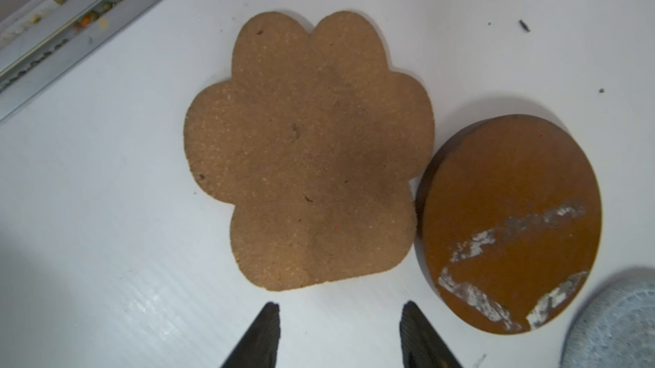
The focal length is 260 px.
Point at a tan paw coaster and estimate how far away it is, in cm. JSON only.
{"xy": [310, 150], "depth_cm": 12.5}
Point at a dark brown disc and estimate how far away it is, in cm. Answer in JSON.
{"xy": [509, 221], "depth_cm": 13.8}
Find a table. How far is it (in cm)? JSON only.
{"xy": [92, 221], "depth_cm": 11.2}
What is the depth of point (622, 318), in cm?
15.9
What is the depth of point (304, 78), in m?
0.123
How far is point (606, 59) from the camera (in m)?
0.157
